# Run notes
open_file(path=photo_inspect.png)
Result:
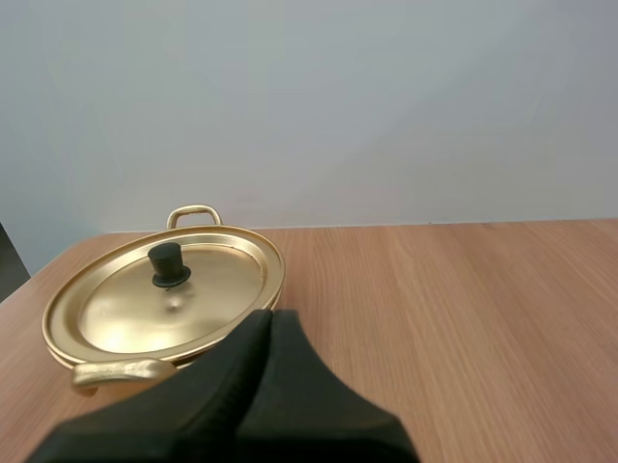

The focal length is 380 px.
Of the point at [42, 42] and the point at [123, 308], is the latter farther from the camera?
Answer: no
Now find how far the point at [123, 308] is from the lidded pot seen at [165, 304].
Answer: Just about 3.0 cm.
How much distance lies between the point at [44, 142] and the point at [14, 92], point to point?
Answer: Straight line: 6.0 cm.
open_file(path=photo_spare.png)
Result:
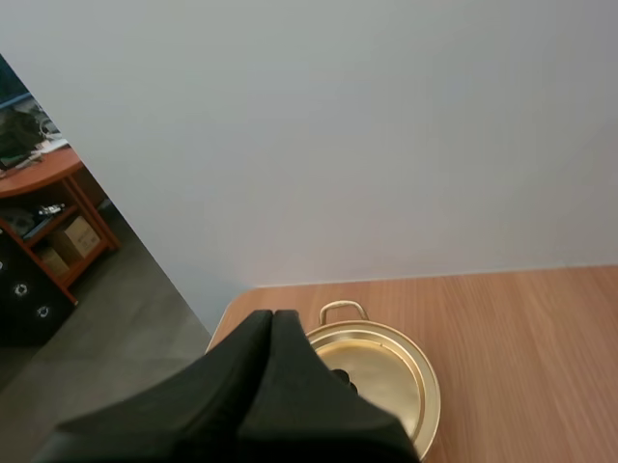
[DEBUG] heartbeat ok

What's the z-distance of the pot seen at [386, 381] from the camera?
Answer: Roughly 34.6 cm from the viewpoint.
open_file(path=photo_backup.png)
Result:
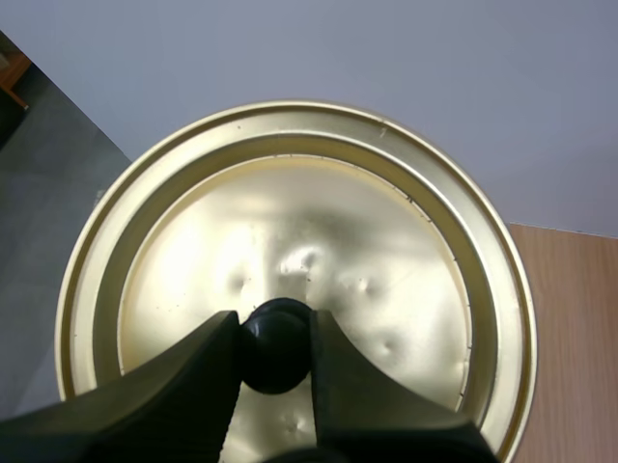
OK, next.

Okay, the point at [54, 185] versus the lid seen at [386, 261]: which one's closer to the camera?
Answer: The lid seen at [386, 261], it seems.
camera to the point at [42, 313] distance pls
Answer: Maybe 129.2 cm.
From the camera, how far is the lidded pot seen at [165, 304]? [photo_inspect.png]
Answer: It's about 25.9 cm away.
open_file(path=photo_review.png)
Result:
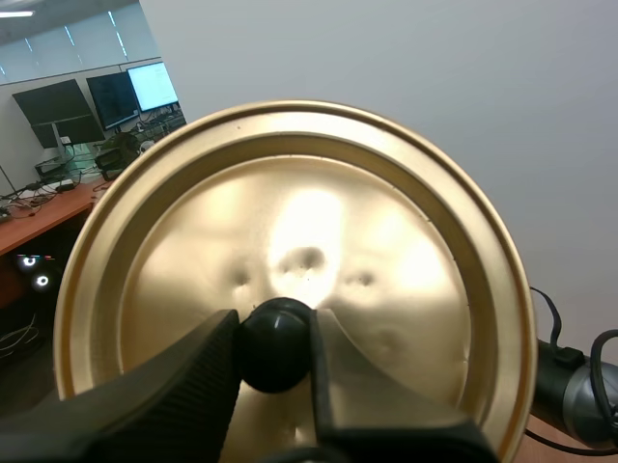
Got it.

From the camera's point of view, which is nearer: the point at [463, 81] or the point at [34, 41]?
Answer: The point at [463, 81], it seems.
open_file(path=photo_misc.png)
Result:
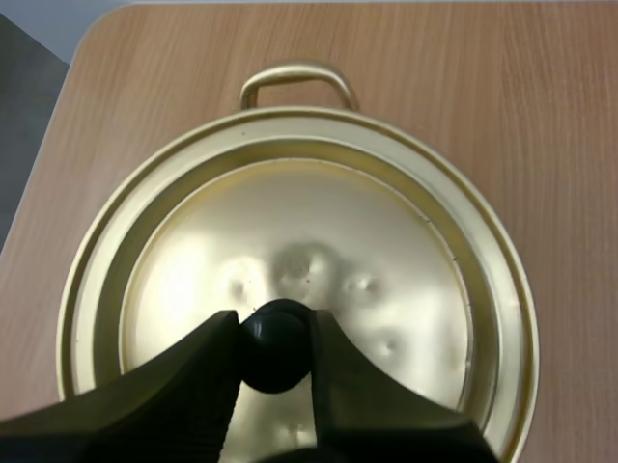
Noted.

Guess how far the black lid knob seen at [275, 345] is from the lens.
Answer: Depth: 11.5 cm.
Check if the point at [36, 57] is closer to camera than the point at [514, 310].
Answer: no
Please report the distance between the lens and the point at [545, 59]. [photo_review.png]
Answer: The camera is 41.1 cm from the point at [545, 59].
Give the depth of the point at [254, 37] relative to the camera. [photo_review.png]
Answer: Maybe 50.0 cm.
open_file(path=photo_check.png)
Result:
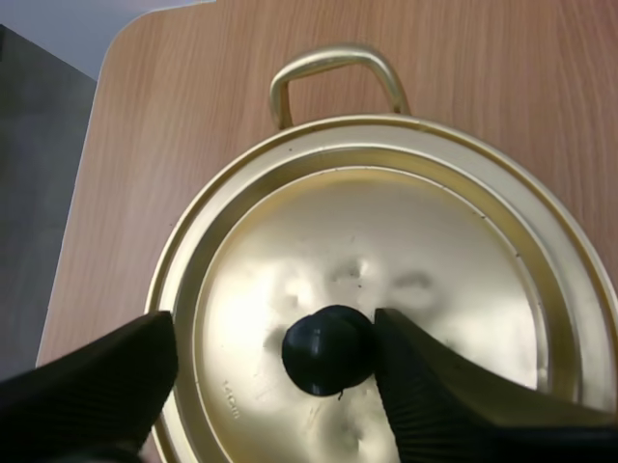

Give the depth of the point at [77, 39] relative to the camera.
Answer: Roughly 33.6 cm.
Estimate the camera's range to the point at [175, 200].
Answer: Estimated at 23.9 cm.
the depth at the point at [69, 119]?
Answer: It's roughly 128.9 cm from the lens.
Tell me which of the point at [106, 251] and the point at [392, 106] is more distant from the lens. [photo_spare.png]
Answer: The point at [106, 251] is the more distant one.
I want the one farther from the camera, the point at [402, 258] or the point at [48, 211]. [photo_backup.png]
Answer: The point at [48, 211], by depth.
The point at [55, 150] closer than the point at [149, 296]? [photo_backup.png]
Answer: no
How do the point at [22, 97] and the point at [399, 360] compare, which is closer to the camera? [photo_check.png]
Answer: Going with the point at [399, 360].
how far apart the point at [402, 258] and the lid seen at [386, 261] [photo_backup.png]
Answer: Around 0.7 cm.
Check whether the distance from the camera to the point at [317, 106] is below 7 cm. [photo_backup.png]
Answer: no
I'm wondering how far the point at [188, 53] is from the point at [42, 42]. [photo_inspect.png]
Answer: I get 15.8 cm.
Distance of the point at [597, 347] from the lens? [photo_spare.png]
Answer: 38.1 cm.
